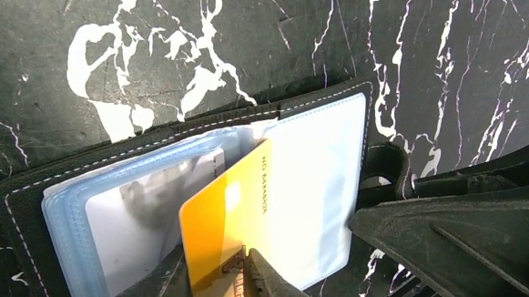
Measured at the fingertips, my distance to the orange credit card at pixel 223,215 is 2.0 cm.
